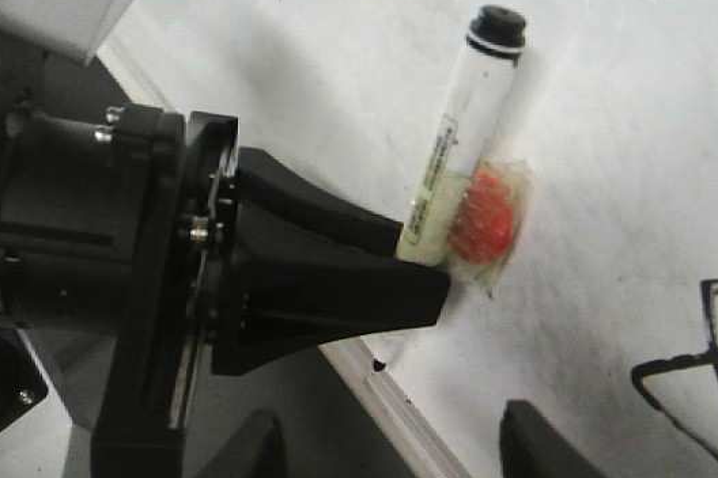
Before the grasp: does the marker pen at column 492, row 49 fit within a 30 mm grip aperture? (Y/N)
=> Y
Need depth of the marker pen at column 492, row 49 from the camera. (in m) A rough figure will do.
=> Approximately 0.18 m
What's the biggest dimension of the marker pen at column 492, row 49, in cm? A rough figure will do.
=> Approximately 8 cm
